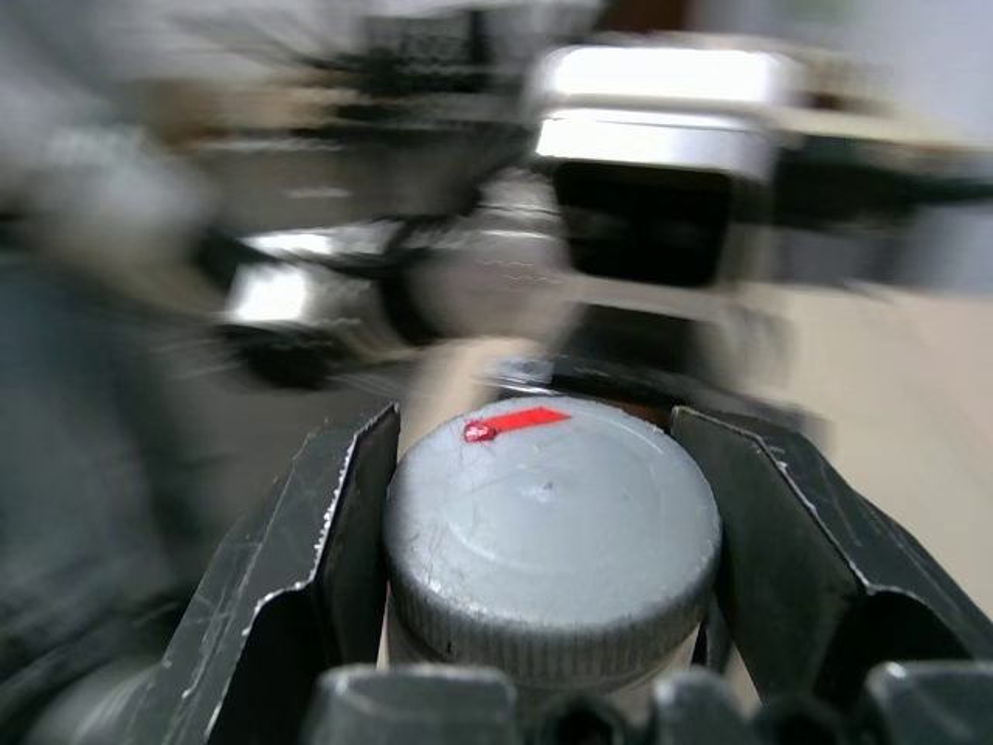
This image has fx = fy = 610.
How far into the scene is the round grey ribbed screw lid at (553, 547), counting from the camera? about 7.5 cm
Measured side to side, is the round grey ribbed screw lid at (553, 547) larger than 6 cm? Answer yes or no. no
